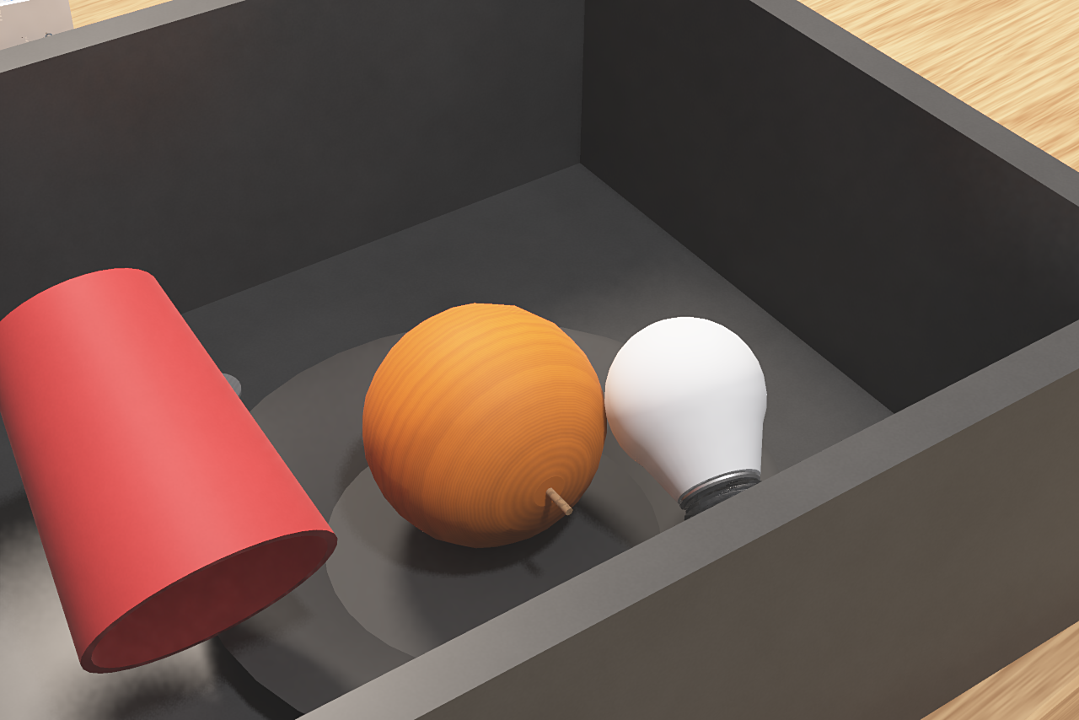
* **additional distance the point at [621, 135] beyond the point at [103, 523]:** 241 mm
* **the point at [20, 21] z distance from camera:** 762 mm
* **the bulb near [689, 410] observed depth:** 488 mm
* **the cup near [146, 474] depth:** 430 mm
